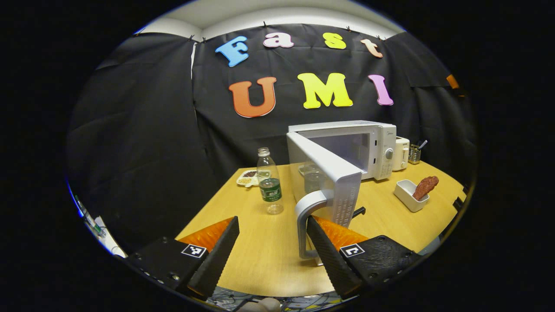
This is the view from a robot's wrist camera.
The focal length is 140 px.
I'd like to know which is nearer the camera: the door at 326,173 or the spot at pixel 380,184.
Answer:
I'd say the door at 326,173.
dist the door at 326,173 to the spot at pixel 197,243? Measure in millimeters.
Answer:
About 132 millimeters.
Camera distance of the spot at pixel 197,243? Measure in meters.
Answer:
I'd say 0.075 meters.
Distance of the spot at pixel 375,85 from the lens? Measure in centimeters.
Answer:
Depth: 65.7 centimeters.
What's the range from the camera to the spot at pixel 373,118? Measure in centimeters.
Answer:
Roughly 74.4 centimeters from the viewpoint.
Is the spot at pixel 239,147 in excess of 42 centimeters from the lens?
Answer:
Yes
